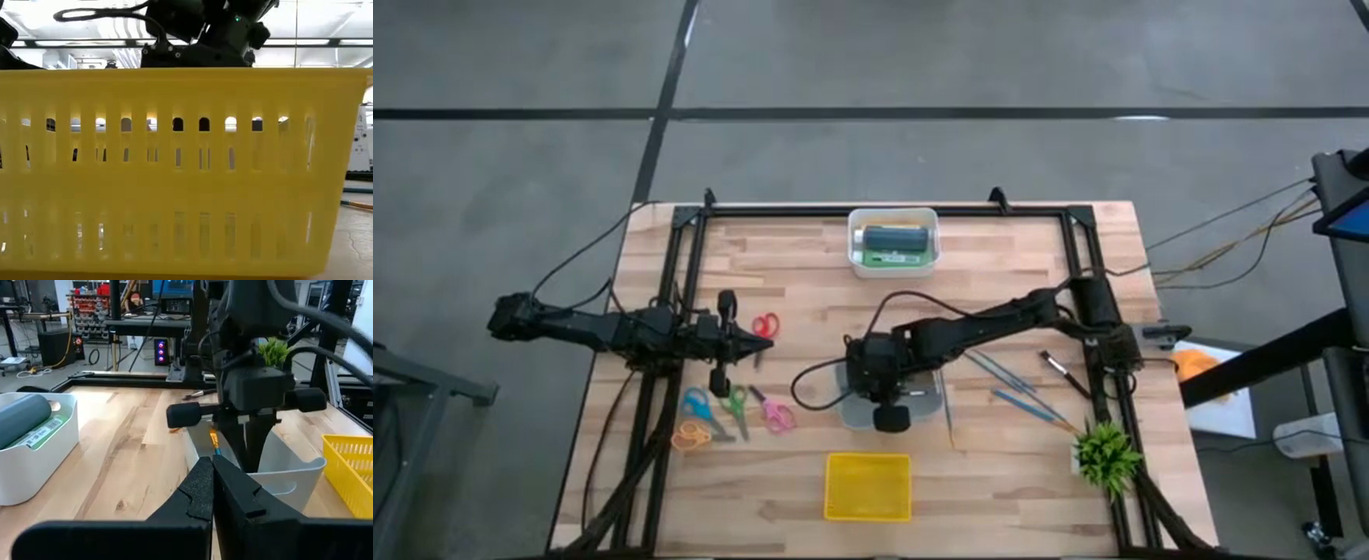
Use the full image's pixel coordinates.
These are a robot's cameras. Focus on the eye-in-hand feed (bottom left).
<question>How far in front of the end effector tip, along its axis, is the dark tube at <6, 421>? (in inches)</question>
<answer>8.9 in from the fingertips.</answer>
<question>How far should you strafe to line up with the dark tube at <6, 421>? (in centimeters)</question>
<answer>Just about 25.9 cm left.</answer>
